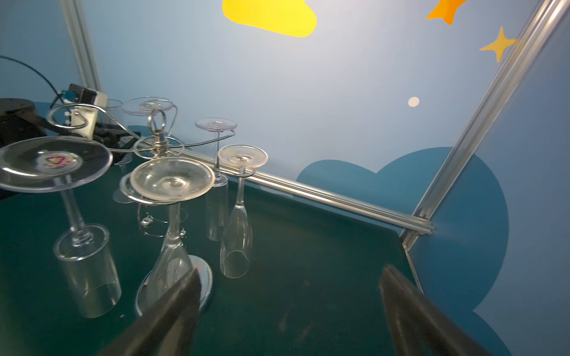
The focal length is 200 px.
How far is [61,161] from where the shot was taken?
17.6cm

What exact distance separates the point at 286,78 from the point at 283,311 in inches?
21.40

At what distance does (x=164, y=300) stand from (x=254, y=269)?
46.8cm

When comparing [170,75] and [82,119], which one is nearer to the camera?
[82,119]

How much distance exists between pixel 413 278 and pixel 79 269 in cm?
69.4

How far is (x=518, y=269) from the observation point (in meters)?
0.358

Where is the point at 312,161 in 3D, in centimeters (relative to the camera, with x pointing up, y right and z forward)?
(0.4, 8.7, 67.2)

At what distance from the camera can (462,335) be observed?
5.9 cm

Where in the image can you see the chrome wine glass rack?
(159, 142)

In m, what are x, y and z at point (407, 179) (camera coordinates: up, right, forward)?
(-0.050, 0.376, 0.624)

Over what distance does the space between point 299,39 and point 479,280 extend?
0.661m

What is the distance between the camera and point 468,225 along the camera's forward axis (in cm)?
48.3

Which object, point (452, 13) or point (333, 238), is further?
point (333, 238)

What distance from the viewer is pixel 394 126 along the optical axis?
567 mm

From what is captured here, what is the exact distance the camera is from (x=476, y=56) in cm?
46.4

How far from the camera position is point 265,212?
2.182 feet

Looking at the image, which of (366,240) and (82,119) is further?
(366,240)

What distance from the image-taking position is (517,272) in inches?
14.10
